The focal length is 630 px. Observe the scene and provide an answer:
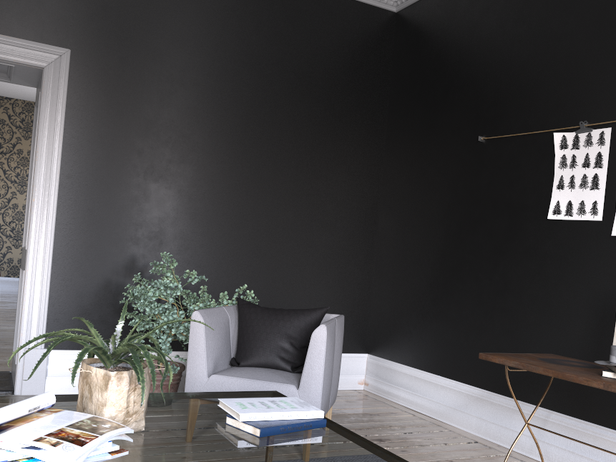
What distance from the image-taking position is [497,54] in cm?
473

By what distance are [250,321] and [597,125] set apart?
7.96ft

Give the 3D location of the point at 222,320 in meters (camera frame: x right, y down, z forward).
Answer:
(-0.51, 0.54, 3.80)

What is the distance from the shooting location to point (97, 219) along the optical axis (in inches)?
188

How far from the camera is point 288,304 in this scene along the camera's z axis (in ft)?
18.0

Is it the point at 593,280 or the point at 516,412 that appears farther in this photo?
the point at 516,412

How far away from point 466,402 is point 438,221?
1.45 metres

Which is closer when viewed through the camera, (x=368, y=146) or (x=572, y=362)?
(x=572, y=362)

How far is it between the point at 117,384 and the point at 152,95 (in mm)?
3546

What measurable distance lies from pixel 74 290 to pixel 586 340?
353cm

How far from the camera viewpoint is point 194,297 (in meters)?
4.78

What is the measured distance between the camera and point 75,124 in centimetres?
472

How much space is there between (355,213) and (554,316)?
2238 mm

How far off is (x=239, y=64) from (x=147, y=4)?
84cm

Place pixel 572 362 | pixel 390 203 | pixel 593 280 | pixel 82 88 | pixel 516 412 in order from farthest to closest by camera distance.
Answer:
pixel 390 203 → pixel 82 88 → pixel 516 412 → pixel 593 280 → pixel 572 362

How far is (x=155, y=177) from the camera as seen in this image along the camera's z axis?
498 cm

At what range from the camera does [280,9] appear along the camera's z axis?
548cm

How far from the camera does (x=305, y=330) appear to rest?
3834 mm

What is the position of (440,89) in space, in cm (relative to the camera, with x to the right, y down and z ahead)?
(109, -117, 529)

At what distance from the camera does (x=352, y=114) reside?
5793 mm

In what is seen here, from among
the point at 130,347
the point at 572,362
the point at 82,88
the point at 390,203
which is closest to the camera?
the point at 130,347

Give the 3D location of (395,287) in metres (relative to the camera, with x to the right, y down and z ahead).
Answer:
(0.77, 0.50, 5.58)

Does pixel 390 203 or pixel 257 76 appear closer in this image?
pixel 257 76
